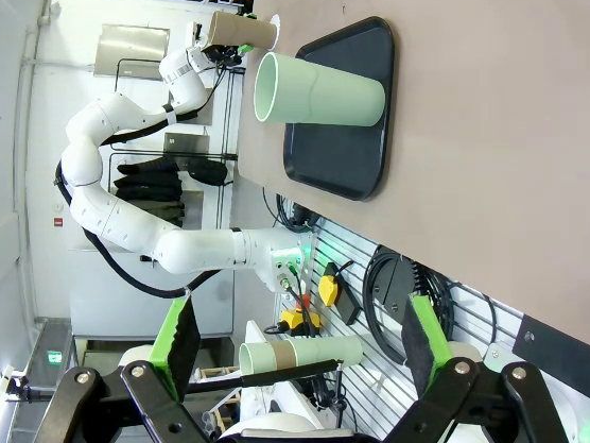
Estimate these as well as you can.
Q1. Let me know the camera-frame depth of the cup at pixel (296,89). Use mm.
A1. about 434 millimeters

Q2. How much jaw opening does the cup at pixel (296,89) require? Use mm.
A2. about 72 millimeters

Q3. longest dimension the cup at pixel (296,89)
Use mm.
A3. about 173 millimeters

